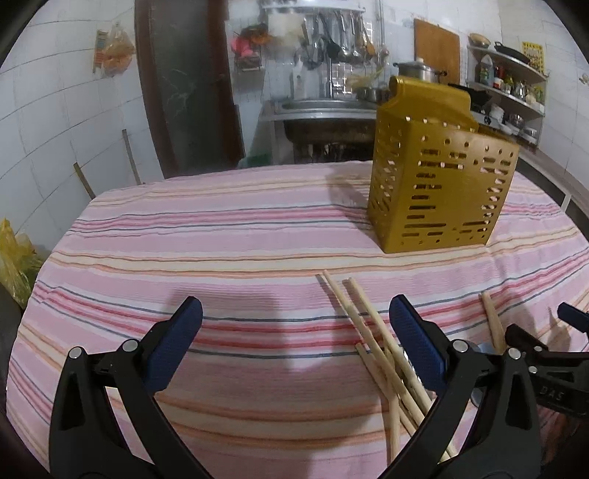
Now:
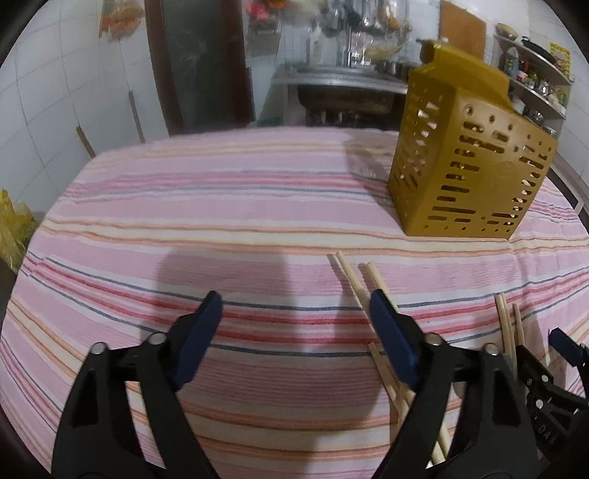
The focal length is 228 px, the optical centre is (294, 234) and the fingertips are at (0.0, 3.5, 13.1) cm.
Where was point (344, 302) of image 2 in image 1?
[332, 312]
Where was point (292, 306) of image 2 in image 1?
[288, 318]
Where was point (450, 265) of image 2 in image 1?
[425, 274]
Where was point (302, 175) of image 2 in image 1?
[291, 210]
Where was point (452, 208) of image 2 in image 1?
[423, 224]
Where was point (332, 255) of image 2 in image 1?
[319, 275]
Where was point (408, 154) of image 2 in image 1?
[380, 182]
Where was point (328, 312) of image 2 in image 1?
[319, 321]
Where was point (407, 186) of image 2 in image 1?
[382, 211]
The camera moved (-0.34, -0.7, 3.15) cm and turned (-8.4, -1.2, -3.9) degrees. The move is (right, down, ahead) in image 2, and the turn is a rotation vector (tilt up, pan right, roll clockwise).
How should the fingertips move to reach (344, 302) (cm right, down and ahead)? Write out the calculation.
Match in image 1: (332, 312)
Lens distortion: small
Corrected for the turn = (332, 312) rotated by (8.4, 1.2, 3.9) degrees = (331, 279)
Shift in y = 279 - 302 = -23 px
Pixels from centre = 279 - 234 = 45 px
Depth = (focal length * move down - pixels from centre * move ahead) / shift = (228 * (-0.7) - 45 * 3.15) / (-23) = (-159.6 - 141.75) / (-23) = -301.35 / (-23) = 13.1 cm
Right of the camera: about 3.1 cm
Down from the camera: about 4.1 cm
From the fingertips = (right, down, depth) - fingertips = (3.1, 4.1, 13.1) - (0.0, 3.5, 13.1) = (3.1, 0.6, 0.0) cm
Between the fingers? maybe
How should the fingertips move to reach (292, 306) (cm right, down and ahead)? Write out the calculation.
Match in image 1: (288, 318)
Lens distortion: too large to triangulate
Depth by eye: about 13.9 cm
Right of the camera: about -0.1 cm
Down from the camera: about 4.6 cm
From the fingertips = (right, down, depth) - fingertips = (-0.1, 4.6, 13.9) - (0.0, 3.5, 13.1) = (-0.1, 1.1, 0.8) cm
Between the fingers? maybe
